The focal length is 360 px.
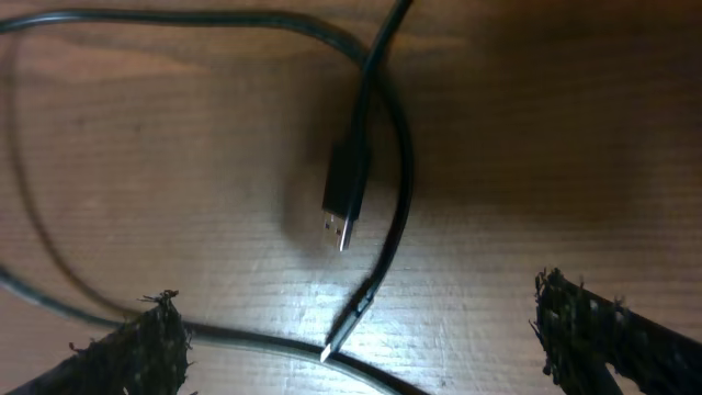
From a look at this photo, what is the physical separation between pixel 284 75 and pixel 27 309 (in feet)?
0.555

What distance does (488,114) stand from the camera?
12.8 centimetres

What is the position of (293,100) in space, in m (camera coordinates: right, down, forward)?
(-0.021, -0.037, 0.139)

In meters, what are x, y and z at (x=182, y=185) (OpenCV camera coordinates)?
(-0.070, -0.004, 0.150)

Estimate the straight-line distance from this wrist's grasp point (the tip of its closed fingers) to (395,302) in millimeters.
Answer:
50

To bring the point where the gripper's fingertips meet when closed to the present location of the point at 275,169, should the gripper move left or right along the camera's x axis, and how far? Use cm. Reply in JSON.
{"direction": "left", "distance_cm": 2.9}

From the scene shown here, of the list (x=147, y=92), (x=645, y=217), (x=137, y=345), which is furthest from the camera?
(x=147, y=92)

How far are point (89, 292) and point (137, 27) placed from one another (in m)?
0.121

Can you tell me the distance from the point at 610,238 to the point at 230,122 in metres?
0.149

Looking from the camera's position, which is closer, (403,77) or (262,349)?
(403,77)

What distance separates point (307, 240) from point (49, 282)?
0.425 feet

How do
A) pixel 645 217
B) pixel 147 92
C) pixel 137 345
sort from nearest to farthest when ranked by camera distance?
pixel 137 345, pixel 645 217, pixel 147 92

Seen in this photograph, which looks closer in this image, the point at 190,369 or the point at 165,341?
the point at 165,341

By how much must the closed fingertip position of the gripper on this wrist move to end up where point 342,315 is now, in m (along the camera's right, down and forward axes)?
(-0.002, 0.014, 0.050)

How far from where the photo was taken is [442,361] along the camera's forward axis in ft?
0.460

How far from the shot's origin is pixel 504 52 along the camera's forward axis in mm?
124

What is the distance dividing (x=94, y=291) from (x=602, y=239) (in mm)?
214

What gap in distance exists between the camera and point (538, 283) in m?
0.131

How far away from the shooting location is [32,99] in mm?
158

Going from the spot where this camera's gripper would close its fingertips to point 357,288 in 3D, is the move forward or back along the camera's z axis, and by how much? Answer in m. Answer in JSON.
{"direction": "forward", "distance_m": 0.048}

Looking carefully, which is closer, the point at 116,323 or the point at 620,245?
the point at 620,245

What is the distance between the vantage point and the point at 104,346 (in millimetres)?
71

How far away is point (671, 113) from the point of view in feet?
0.387

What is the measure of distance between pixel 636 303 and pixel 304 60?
0.151 m

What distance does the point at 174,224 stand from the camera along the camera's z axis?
0.502ft

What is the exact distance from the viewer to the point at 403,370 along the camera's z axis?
0.471ft

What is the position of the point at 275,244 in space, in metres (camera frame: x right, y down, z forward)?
(-0.029, 0.020, 0.146)
